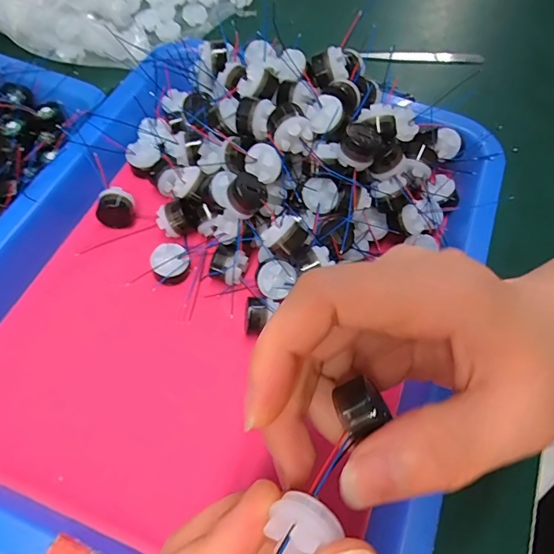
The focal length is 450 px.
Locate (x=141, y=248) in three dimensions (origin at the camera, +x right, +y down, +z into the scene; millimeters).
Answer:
(-84, -18, 280)

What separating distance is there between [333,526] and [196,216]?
203 mm

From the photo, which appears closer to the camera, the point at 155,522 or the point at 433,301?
the point at 433,301

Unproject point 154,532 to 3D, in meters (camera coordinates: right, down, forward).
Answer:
(-0.055, 0.114, 0.202)

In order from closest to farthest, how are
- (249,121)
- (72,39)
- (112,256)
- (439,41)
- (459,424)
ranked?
(459,424)
(249,121)
(112,256)
(72,39)
(439,41)

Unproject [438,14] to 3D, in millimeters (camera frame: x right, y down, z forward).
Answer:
(154, -250, 433)

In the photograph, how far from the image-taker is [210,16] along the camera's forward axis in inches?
15.81

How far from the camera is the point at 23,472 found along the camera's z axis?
21.1 centimetres

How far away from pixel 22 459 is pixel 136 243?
131 mm

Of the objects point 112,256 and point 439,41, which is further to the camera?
point 439,41

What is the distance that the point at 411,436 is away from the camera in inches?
4.59

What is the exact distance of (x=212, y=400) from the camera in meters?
0.243

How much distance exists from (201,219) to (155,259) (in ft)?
0.126

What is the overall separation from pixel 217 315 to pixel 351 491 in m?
0.158

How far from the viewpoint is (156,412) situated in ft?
0.783

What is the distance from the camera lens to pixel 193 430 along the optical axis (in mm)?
235

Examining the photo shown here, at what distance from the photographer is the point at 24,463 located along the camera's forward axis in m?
0.215

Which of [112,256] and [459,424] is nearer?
[459,424]

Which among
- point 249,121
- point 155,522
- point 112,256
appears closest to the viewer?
point 155,522

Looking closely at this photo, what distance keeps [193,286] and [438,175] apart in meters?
0.173

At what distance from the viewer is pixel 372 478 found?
0.116 m

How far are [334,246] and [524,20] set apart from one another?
12.12 inches

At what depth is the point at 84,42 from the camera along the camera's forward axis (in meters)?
0.371
